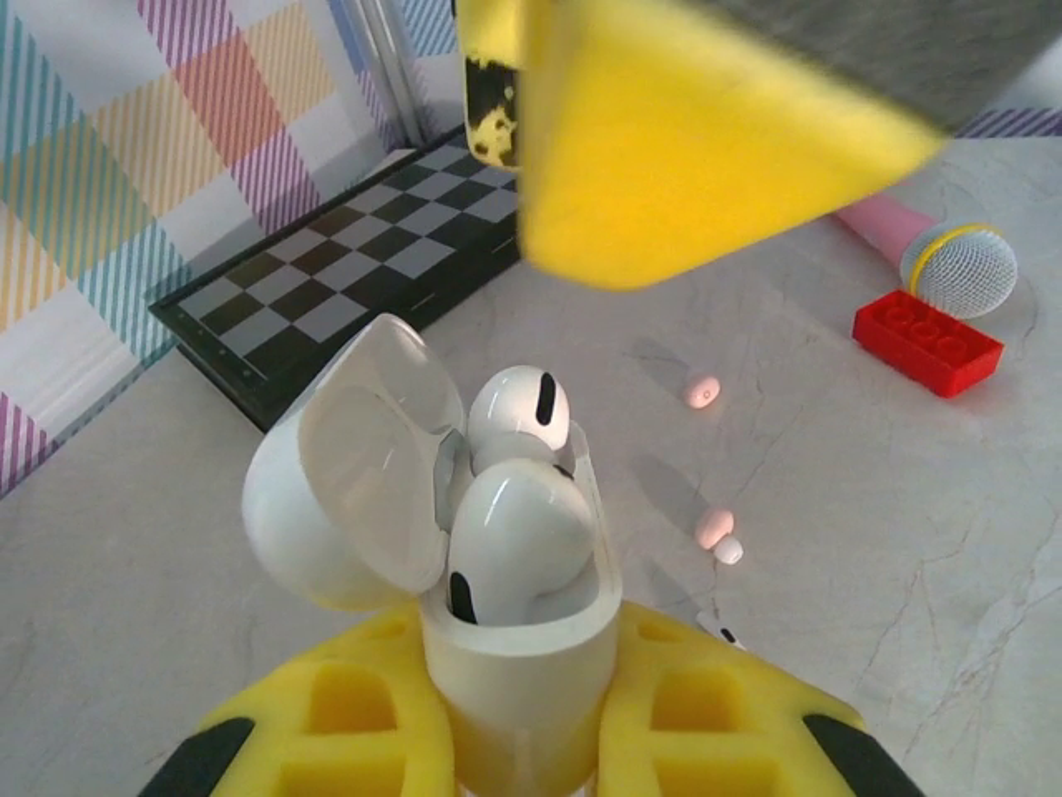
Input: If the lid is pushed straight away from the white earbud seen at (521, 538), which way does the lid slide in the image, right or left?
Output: left
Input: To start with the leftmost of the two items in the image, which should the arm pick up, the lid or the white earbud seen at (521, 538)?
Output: the lid
